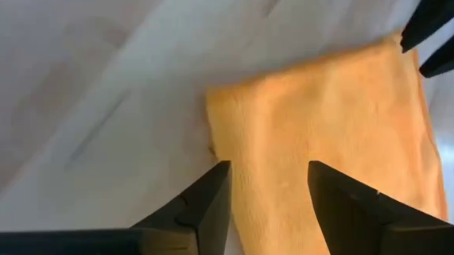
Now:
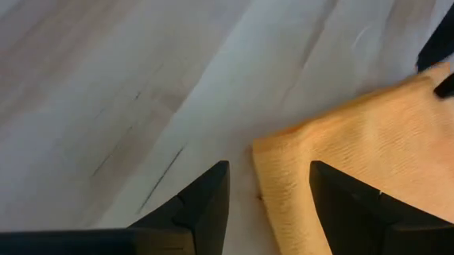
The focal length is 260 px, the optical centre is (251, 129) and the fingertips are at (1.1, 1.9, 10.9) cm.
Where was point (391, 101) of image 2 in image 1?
[353, 62]
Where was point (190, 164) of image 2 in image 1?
[135, 110]
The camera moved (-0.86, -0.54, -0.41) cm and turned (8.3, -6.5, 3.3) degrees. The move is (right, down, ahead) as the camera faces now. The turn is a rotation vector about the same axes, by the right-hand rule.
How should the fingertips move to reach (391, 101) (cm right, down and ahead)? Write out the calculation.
In image 1: (353, 62)
Lens distortion: small
Corrected for the turn = (353, 62) rotated by (-8.3, 6.5, -3.3) degrees = (382, 92)
Parallax in x = 382 - 391 = -9 px, too small to triangulate
Depth by eye ~ 17.7 cm
Right of the camera = (x - centre x) * depth / focal length = (391 - 251) * 17.7 / 260 = 9.5 cm
Down from the camera = (y - centre y) * depth / focal length = (101 - 129) * 17.7 / 260 = -1.9 cm
From the fingertips = (right, down, depth) - fingertips = (9.5, -1.9, 17.7) - (1.1, 1.9, 10.9) = (8.4, -3.8, 6.8) cm
Between the fingers? no
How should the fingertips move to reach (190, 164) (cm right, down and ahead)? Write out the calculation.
In image 1: (135, 110)
Lens distortion: small
Corrected for the turn = (135, 110) rotated by (-8.3, 6.5, -3.3) degrees = (169, 153)
Parallax in x = 169 - 190 = -21 px
Pixels from centre = 169 - 251 = -82 px
Depth = (focal length * move right - pixels from centre * move ahead) / parallax = (260 * (-0.86) - (-82) * (-0.41)) / (-21) = (-223.6 - 33.62) / (-21) = -257.22 / (-21) = 12.2 cm
Right of the camera = (x - centre x) * depth / focal length = (190 - 251) * 12.2 / 260 = -2.9 cm
Down from the camera = (y - centre y) * depth / focal length = (164 - 129) * 12.2 / 260 = 1.6 cm
From the fingertips = (right, down, depth) - fingertips = (-2.9, 1.6, 12.2) - (1.1, 1.9, 10.9) = (-4.0, -0.3, 1.3) cm
Between the fingers? maybe
